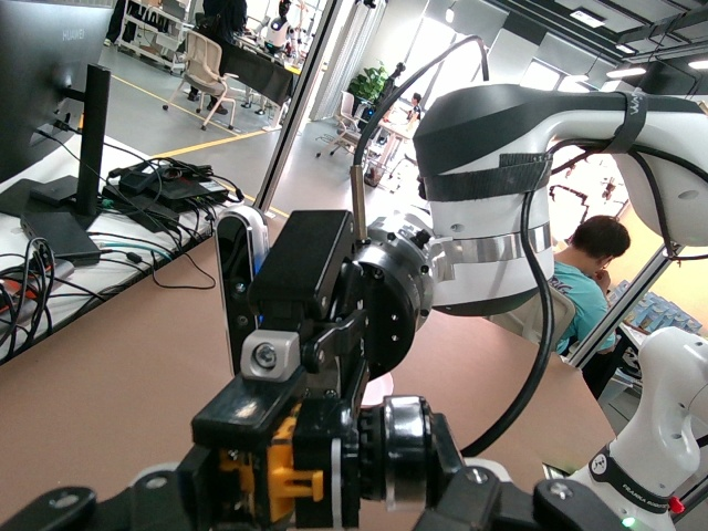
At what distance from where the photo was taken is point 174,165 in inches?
50.19

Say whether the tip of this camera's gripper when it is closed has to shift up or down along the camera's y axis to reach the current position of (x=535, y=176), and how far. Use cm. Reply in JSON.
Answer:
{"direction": "up", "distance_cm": 13.4}

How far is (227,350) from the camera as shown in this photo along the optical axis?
82.7cm

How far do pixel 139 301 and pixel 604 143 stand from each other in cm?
81.7

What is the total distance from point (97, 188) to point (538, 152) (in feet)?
3.362

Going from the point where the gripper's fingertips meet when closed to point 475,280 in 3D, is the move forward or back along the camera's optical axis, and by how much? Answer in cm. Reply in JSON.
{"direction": "forward", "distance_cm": 18.5}

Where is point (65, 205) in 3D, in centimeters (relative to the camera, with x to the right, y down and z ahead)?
(-67.9, -15.2, 99.0)

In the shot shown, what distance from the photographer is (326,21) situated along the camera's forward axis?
128.2cm

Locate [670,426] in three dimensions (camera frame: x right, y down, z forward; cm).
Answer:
(53.5, 26.6, 72.5)

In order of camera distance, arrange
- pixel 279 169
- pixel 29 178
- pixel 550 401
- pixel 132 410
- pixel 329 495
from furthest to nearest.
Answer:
pixel 279 169 > pixel 550 401 > pixel 29 178 > pixel 132 410 > pixel 329 495

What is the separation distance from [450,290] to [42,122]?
0.919 meters

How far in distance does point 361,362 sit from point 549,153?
22.7 cm

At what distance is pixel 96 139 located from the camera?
3.111 feet

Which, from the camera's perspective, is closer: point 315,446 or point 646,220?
point 315,446

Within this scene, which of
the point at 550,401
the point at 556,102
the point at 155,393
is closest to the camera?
the point at 556,102

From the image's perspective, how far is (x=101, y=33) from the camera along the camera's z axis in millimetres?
957

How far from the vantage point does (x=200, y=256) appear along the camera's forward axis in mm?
1083

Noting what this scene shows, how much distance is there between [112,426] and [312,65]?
1.141 metres

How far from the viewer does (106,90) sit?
91.6 cm

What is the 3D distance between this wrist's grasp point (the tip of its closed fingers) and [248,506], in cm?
4.7

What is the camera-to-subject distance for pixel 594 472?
2.658ft

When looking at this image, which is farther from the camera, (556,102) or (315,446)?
(556,102)

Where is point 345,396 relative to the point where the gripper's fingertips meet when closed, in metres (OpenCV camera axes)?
(0.005, -0.002, 0.042)

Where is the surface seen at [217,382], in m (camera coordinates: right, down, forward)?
(-0.245, 0.195, 0.747)

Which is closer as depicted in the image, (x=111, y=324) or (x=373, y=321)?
(x=373, y=321)

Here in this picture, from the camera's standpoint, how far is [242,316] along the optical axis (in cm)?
22.3

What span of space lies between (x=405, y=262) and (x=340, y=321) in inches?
5.08
